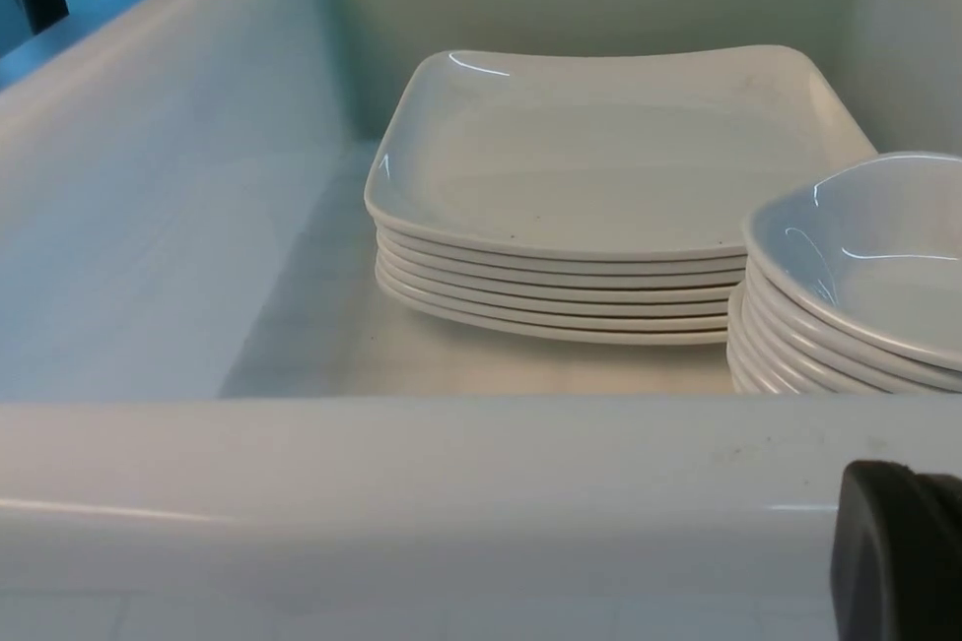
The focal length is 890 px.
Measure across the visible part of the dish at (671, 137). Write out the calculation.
Real span ≈ 24.0 cm
Opposite edges: (377, 159), (874, 151)
Span in pixels = √((874 - 377)² + (159 - 151)²) = 497 px
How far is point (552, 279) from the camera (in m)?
0.361
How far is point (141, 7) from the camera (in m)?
0.376
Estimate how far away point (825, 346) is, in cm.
25.2
